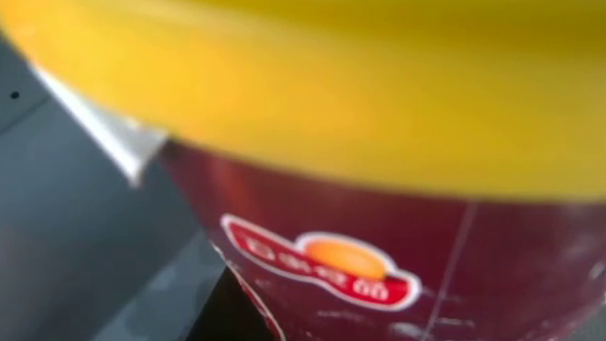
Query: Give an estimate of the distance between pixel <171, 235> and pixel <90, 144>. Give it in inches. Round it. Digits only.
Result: 4
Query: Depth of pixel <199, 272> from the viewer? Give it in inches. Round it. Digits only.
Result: 11
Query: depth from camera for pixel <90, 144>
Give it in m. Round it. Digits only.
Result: 0.32
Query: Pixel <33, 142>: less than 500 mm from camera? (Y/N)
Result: Y
